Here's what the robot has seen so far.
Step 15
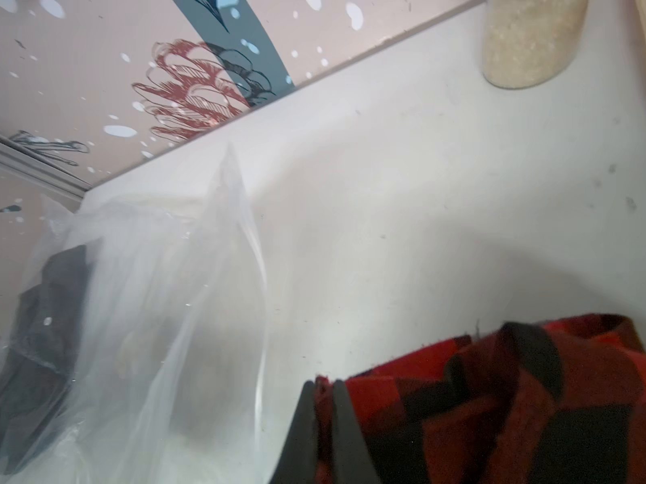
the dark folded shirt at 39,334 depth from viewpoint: 42 centimeters.
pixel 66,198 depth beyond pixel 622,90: 45 centimeters.
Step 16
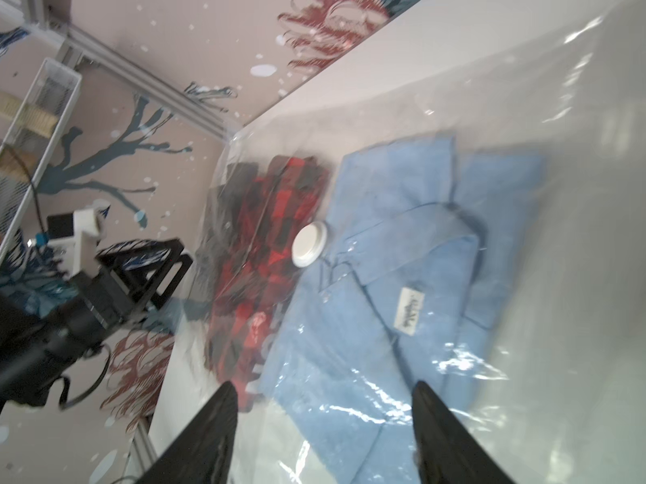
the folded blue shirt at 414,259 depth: 23 centimeters.
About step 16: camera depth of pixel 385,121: 33 centimeters.
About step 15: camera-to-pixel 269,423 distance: 22 centimeters.
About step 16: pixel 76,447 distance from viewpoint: 58 centimeters.
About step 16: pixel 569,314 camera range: 17 centimeters.
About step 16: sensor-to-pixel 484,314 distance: 20 centimeters.
